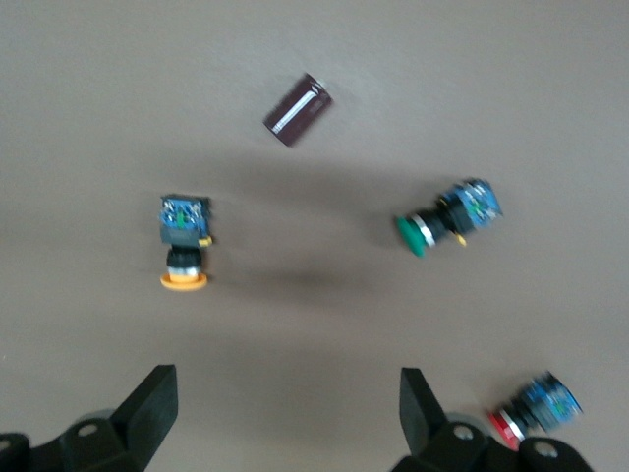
Please estimate the real-world length of the red-capped switch at (535,412), taking its longest visible dimension. Use cm.
Answer:
roughly 7.8 cm
What's the range from the camera to the red-capped switch at (535,412) in cm?
Answer:
roughly 36.3 cm
